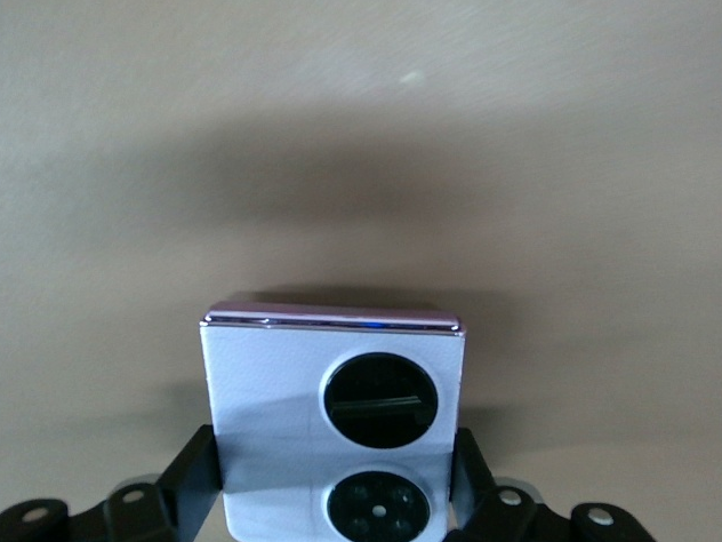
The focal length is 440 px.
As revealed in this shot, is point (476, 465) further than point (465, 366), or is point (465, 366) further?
point (465, 366)

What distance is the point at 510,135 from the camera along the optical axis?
0.119 m

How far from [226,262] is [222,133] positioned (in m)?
0.038

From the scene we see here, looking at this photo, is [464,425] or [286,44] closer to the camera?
[286,44]

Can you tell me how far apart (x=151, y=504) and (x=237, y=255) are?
0.069m

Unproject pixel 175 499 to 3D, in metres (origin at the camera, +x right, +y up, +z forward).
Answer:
(-0.049, -0.060, 0.116)

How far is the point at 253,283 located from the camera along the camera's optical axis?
0.138 metres

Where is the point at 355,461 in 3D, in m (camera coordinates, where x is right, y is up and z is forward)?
(-0.002, -0.057, 0.131)

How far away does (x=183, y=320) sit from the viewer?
0.473ft

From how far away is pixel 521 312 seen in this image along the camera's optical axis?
5.37 inches

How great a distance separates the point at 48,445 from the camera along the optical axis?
0.546ft

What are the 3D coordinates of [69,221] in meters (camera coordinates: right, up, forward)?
(-0.089, 0.015, 0.135)

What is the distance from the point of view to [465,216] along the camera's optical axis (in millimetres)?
127

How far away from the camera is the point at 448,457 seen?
0.129 metres

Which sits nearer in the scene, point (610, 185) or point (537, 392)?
point (610, 185)

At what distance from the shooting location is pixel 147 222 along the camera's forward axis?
0.437 ft

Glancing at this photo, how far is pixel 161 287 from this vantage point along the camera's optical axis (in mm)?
141

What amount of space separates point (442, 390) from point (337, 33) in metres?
0.098

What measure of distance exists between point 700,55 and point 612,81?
0.068 feet

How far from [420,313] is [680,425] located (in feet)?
0.332

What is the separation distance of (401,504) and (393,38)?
5.14 inches
